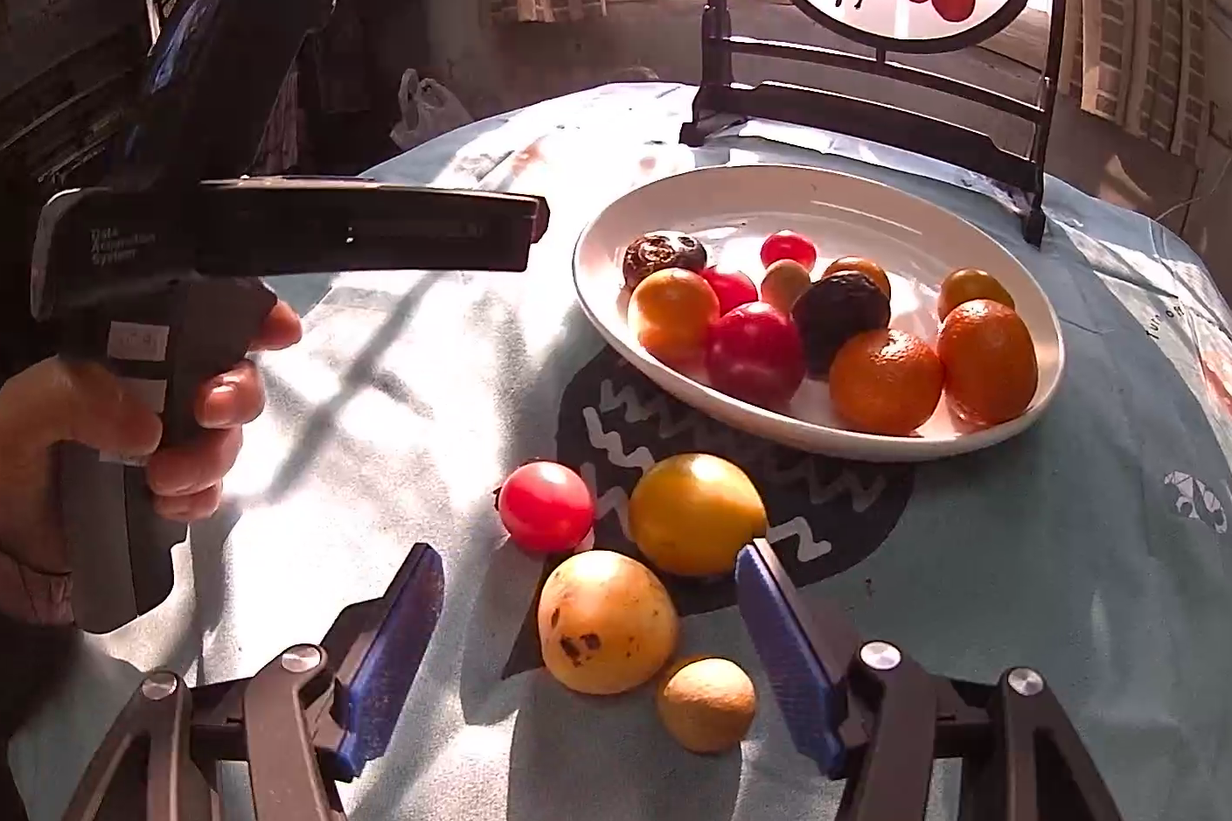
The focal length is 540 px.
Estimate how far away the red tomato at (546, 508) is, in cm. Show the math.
Real size ≈ 3.0 cm
Edge pixels: (508, 534), (585, 483)
Apparent size = √((585 − 508)² + (534 − 483)²) = 92 px
Depth = focal length × real size / apparent size = 540 × 3.0 / 92 = 17.6 cm
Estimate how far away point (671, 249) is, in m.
0.256
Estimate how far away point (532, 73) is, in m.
1.247
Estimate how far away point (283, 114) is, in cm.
146.5
